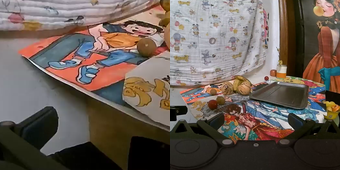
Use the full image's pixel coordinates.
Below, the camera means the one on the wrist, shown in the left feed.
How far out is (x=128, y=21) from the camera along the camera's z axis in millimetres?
464

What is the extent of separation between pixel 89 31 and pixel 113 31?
0.147 ft

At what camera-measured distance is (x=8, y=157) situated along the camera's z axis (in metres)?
0.084

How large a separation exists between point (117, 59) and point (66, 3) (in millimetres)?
115

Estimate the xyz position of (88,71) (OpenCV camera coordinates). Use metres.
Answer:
(0.004, -0.016, 0.295)

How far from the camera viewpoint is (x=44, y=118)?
0.419 feet

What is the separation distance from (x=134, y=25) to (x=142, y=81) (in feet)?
0.744

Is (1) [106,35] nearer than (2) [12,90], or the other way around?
(2) [12,90]

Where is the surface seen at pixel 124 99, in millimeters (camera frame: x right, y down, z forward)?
(39, 14, 237)

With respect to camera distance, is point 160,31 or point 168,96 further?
point 160,31

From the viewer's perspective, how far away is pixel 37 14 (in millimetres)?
326

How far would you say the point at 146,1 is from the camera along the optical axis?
48.3cm

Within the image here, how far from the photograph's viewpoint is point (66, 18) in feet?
1.171

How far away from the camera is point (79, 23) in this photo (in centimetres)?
38.3

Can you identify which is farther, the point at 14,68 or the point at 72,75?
the point at 14,68

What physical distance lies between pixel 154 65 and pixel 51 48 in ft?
0.493

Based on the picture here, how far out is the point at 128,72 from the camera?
0.281 metres

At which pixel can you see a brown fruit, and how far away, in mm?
(146, 46), 320 mm
